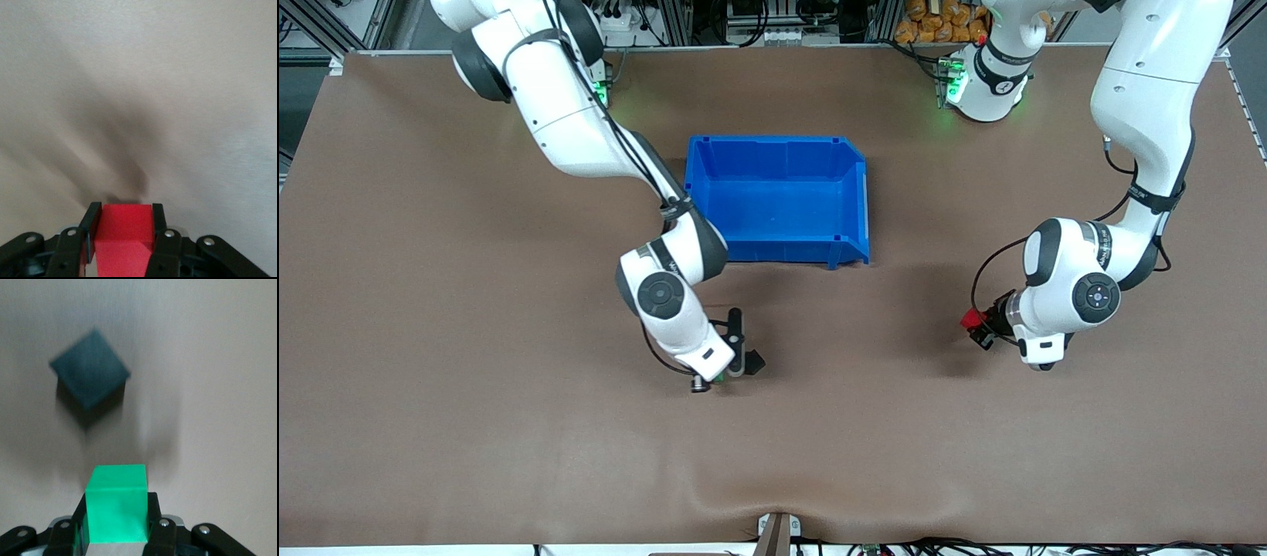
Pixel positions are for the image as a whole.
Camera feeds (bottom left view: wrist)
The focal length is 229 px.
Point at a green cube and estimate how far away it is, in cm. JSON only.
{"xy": [117, 503], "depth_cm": 12.5}
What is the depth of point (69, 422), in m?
0.16
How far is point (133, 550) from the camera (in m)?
0.18
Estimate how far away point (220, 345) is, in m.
0.17
